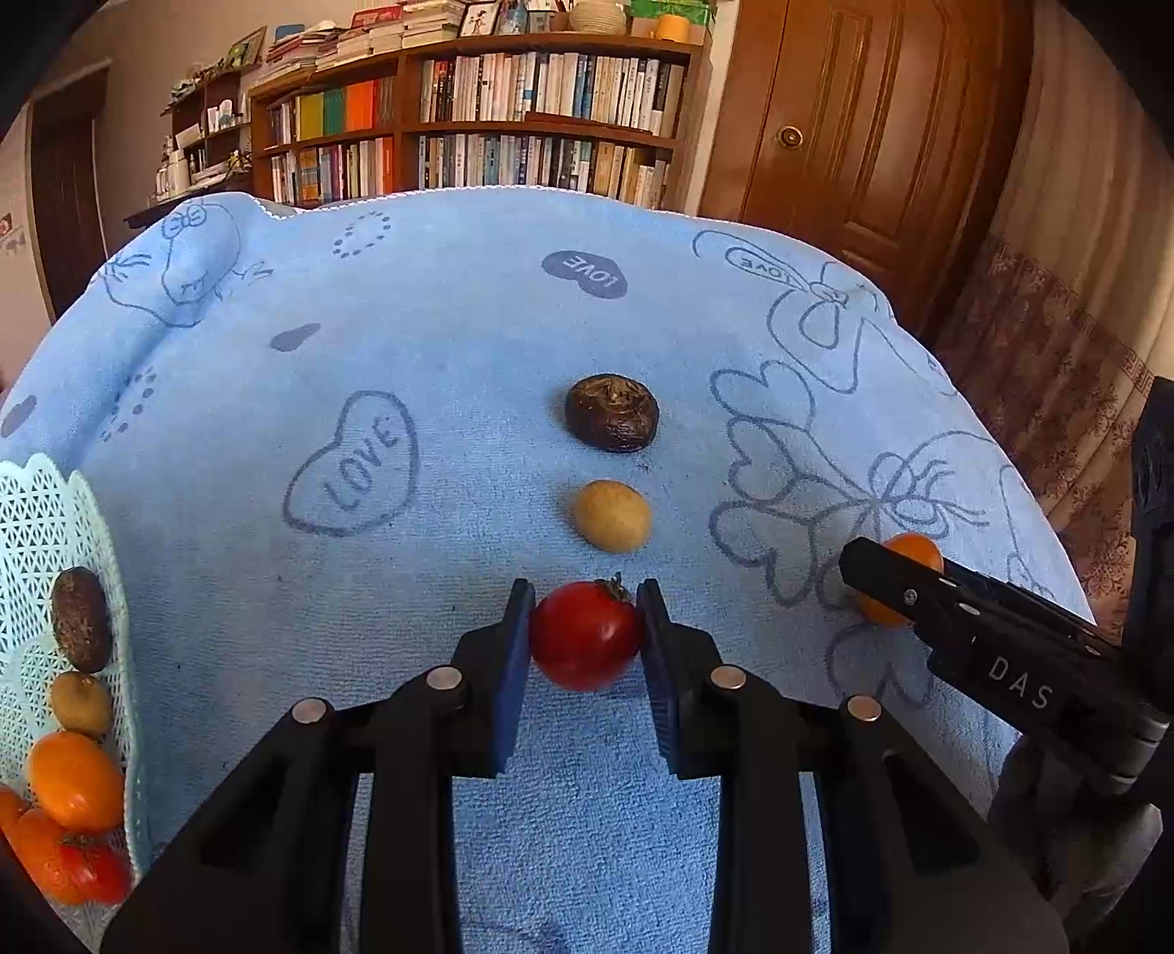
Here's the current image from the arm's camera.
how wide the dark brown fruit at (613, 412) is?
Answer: ~42 mm
